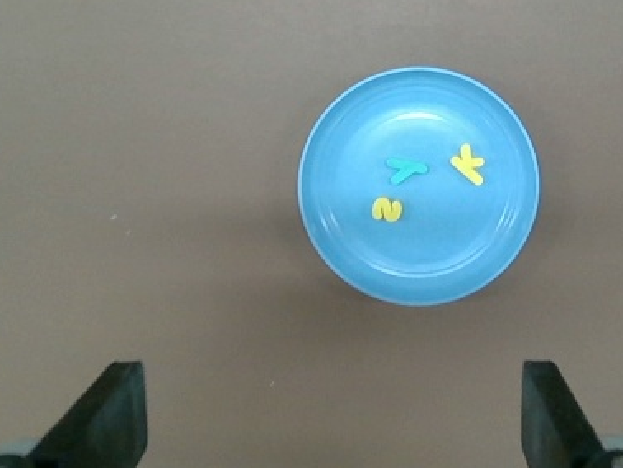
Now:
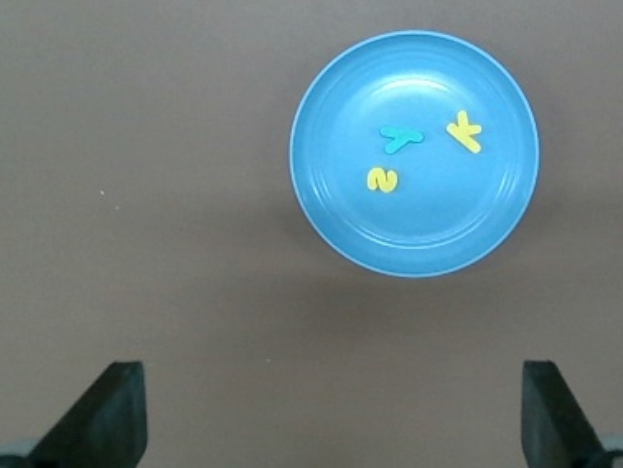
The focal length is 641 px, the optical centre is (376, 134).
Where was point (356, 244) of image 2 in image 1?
[361, 272]
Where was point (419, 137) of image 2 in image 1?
[424, 169]
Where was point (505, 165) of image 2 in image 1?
[506, 197]
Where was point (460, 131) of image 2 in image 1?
[464, 163]
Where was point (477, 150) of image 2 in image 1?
[479, 182]
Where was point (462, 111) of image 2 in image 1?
[465, 144]
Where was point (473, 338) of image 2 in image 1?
[473, 364]
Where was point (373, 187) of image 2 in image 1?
[378, 216]
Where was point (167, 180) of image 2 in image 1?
[178, 206]
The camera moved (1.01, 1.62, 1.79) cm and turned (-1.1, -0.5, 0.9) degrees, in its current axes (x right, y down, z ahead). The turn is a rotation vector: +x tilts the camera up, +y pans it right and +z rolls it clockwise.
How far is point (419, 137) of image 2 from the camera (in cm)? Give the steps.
Match in image 1: (424, 169)
Lens distortion: small
Without the rotation = (424, 169) rotated by (1.1, 0.5, -0.9) degrees = (430, 156)
Disparity in y = 156 - 137 = 19 px
Pixels from centre = 156 - 134 = 22 px
Depth = (focal length × move down - pixels from centre × move ahead) / disparity = (641 × 1.62 - 22 × 1.79) / 19 = (1038.42 - 39.38) / 19 = 999.04 / 19 = 52.6 cm
